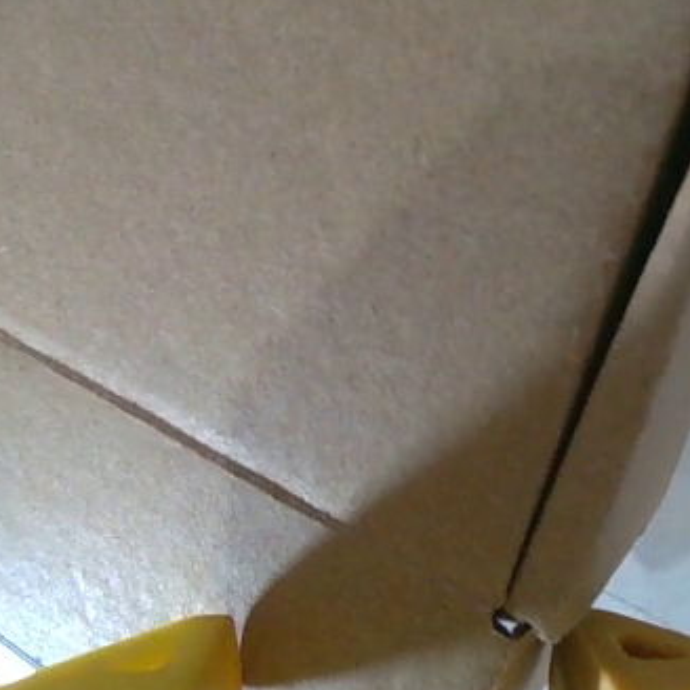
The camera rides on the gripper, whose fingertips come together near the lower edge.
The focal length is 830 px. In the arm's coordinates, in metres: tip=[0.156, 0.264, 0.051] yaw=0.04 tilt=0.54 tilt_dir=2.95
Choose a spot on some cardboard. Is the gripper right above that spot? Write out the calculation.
Cardboard: at (190, 200)
Going straight down, the gripper lands at: (392, 657)
Error right in the picture ≈ -0.014 m
Error up in the picture ≈ 0.052 m
Picture right, in the arm's axes = (cos(yaw), sin(yaw)) = (cos(0.04), sin(0.04)) = (0.999, 0.040)
Picture up, in the arm's axes = (-sin(yaw), cos(yaw)) = (-0.040, 0.999)
Move = error right × picture right + error up × picture up = -0.014 × (0.999, 0.040) + 0.052 × (-0.040, 0.999) = (-0.016, 0.051) m
Goal = tip + move = (0.156, 0.264) + (-0.016, 0.051) = (0.140, 0.315) m
Distance to move = √((-0.016)² + 0.051²) = 0.053 m
Lined up (within 0.02 m)? 0.053 ≥ 0.02, so no
